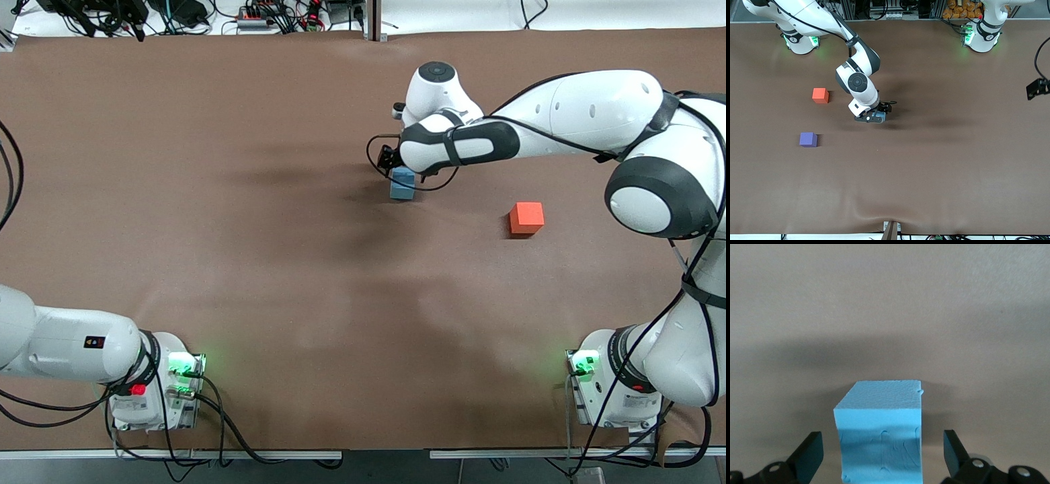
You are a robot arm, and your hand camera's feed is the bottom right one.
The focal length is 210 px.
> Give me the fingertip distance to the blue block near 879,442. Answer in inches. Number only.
1.4
